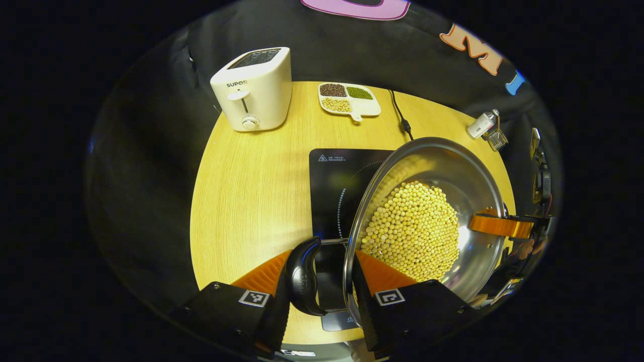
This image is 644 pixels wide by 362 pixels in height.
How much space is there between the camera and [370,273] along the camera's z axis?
88 mm

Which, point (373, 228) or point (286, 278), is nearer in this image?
point (286, 278)

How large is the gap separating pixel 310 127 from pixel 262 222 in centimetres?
23.0

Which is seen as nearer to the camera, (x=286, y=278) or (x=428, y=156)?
(x=286, y=278)

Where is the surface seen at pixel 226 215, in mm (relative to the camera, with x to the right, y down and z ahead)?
(-160, 59, 228)

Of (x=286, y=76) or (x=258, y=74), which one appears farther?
(x=286, y=76)

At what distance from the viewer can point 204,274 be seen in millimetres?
180

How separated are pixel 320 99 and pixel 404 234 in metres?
0.367

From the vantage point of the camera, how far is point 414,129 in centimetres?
35.6

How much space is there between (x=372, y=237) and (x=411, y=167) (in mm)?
102

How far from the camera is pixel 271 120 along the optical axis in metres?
0.270

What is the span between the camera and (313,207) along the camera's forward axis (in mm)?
219

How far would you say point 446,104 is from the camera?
0.425 m

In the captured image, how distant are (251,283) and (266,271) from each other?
20mm

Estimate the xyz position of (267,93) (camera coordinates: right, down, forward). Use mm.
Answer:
(-88, -163, 205)

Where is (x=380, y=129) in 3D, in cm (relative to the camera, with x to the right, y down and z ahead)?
(13.2, -14.3, 33.6)

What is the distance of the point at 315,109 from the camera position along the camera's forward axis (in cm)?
34.1

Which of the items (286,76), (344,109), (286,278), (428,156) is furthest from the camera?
(344,109)

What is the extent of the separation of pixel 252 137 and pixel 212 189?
0.471ft

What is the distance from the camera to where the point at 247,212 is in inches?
9.22

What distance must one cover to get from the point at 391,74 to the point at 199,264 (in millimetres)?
698

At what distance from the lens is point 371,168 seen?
0.806 ft

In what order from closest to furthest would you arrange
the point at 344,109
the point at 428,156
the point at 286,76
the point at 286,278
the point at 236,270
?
the point at 286,278, the point at 428,156, the point at 236,270, the point at 286,76, the point at 344,109
